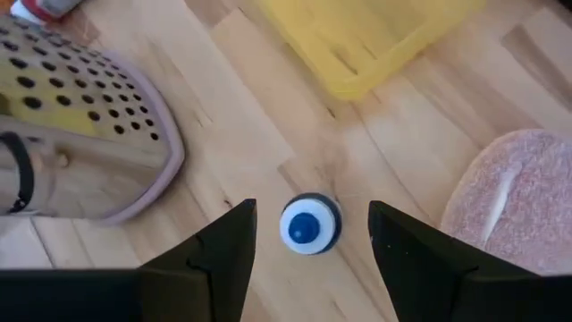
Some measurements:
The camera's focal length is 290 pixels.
So which is further, the small blue-capped bottle @ (311, 223) or point (349, 100)?
A) point (349, 100)
B) the small blue-capped bottle @ (311, 223)
Answer: A)
Which one is deeper in the image, point (331, 300) or point (141, 76)?
A) point (331, 300)
B) point (141, 76)
Answer: B)
Compared to point (63, 105), how much farther from the lens is point (519, 69)?
A) 7.0cm
B) 4.4cm
Answer: B)
In terms of depth, which comes first from the camera: point (241, 232) or point (104, 131)?
A) point (104, 131)
B) point (241, 232)
Answer: B)
If you stretched a string from point (331, 300) straight to the small blue-capped bottle @ (311, 223), how long would it be?
A) 37.9cm
B) 21.6cm
C) 7.0cm
D) 12.3cm
Answer: D)
Tell me how far it is between point (519, 69) and point (141, 76).
A) 80.5cm
B) 50.2cm
C) 31.3cm
Answer: C)
